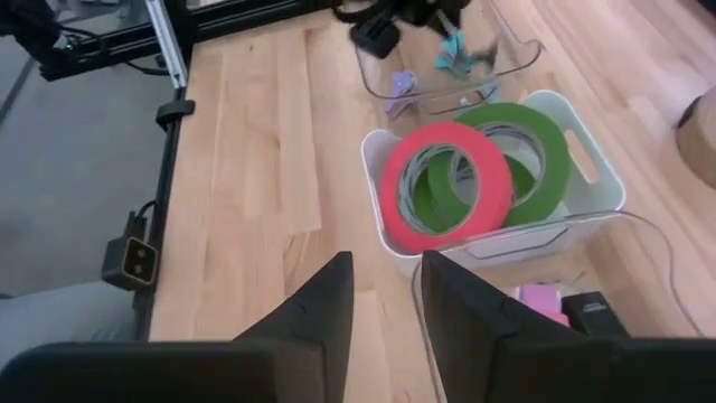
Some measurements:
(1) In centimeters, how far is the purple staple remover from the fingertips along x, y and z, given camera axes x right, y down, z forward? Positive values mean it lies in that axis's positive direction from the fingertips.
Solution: (4.9, -17.1, 32.8)
